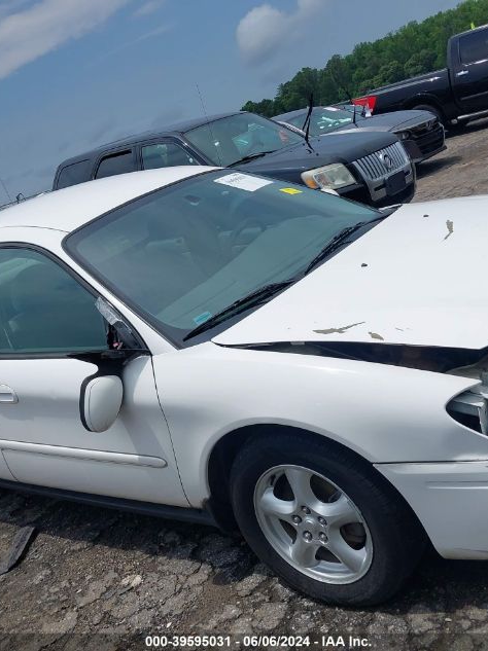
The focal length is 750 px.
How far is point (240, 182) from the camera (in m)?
3.988
